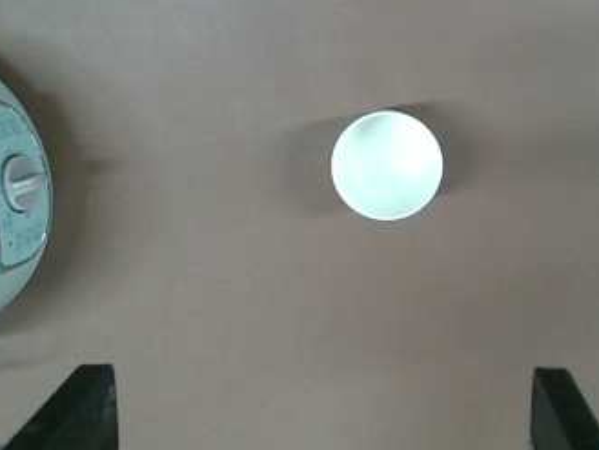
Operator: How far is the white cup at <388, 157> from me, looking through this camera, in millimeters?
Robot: It's about 493 mm away.
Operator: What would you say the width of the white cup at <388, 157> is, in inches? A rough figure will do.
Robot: That'd be about 3 in.
